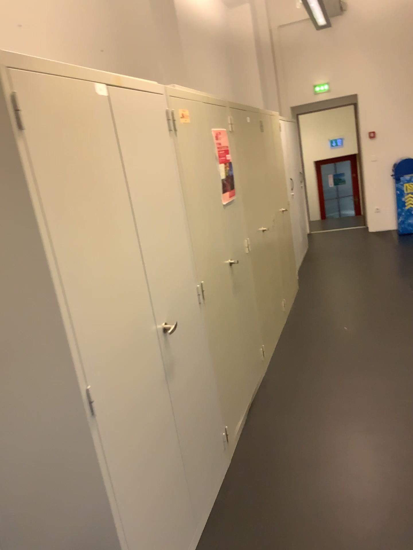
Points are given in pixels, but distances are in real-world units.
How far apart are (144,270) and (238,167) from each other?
5.48 ft

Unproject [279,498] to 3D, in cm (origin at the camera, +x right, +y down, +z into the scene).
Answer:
(34, 105, 211)

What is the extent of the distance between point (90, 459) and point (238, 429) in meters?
1.48

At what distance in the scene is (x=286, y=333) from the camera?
398cm

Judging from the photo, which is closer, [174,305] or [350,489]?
[174,305]

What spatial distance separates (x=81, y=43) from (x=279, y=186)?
266 centimetres

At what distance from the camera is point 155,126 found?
6.26 ft

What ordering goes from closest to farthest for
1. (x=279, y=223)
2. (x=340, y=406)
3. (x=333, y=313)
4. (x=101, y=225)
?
(x=101, y=225)
(x=340, y=406)
(x=333, y=313)
(x=279, y=223)

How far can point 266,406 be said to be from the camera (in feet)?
9.48

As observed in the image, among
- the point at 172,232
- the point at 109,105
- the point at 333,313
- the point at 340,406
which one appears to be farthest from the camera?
the point at 333,313

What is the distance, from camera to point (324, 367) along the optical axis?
128 inches

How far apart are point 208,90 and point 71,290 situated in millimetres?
3667

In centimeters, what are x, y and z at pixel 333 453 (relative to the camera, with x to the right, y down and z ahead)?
(65, 94, 234)

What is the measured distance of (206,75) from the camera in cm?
439

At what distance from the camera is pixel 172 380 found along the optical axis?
1.87 metres

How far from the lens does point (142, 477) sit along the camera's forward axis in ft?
5.14

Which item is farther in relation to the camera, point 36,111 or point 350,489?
point 350,489

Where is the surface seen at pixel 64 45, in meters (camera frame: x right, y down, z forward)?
(-0.84, -1.33, 2.75)

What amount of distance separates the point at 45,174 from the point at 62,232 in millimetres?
161

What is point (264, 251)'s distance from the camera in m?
3.71

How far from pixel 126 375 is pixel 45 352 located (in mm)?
351

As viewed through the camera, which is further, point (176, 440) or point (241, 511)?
point (241, 511)

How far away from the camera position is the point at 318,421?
104 inches
